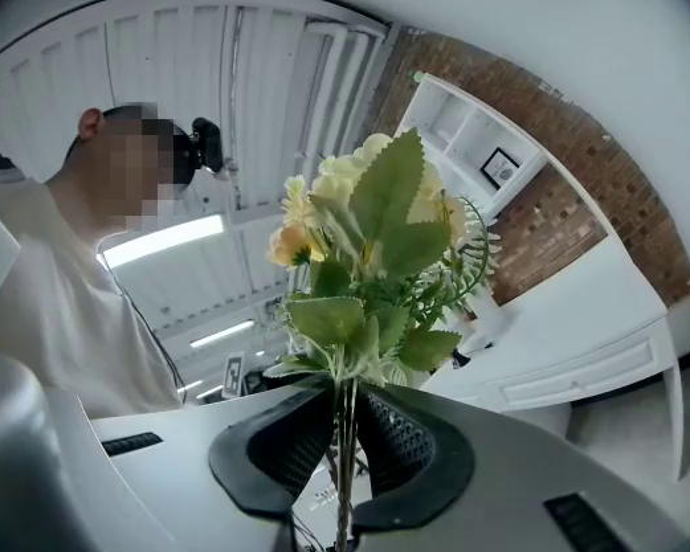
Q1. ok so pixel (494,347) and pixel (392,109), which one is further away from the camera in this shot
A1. Pixel (392,109)

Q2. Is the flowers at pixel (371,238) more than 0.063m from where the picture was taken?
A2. Yes

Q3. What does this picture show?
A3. A gripper with black jaws holds a bunch of flowers in a white room with a brick wall, while a person wearing a head-mounted device stands at the left.

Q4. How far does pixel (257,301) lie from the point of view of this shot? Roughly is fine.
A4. 3.5m

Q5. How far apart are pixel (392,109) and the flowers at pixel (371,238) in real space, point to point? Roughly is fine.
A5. 1.7m

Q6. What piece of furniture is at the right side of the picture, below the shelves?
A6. A white desk with a drawer

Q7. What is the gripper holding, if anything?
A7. A bunch of flowers

